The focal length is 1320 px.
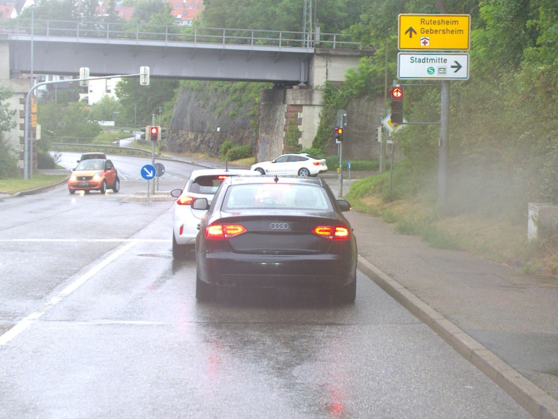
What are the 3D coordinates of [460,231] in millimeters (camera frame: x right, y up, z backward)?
(3281, -384, -23886)

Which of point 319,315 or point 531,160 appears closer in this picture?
point 319,315

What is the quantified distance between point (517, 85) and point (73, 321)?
17.0 metres

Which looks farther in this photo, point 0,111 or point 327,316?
point 0,111

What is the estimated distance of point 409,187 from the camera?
39817 millimetres

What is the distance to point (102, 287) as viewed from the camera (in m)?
15.2

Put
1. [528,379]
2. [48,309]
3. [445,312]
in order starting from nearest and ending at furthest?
[528,379] < [445,312] < [48,309]

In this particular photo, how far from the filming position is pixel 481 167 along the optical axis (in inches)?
1186

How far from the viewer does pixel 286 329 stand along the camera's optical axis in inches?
457

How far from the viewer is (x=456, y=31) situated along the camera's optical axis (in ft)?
95.9

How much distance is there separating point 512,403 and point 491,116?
20.1 metres

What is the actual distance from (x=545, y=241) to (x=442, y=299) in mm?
6306

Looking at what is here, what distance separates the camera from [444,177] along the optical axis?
33.5 meters

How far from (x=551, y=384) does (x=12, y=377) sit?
361 cm

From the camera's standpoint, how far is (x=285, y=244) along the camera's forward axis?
45.7 ft

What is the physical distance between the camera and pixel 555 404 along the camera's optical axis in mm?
7665

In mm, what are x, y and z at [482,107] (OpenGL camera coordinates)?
(4532, 2243, -29376)

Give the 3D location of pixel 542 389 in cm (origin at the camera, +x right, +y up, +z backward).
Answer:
(162, -110, -815)

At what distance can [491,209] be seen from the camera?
27224 millimetres

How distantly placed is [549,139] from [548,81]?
3.53 ft

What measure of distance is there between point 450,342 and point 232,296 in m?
3.65

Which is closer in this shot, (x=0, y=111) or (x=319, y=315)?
(x=319, y=315)

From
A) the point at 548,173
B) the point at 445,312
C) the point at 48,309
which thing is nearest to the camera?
the point at 445,312
